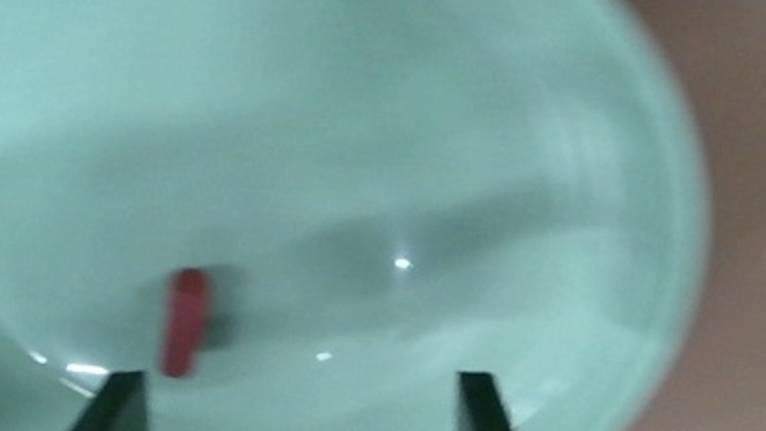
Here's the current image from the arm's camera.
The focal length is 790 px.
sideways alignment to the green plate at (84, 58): left: 0.040 m
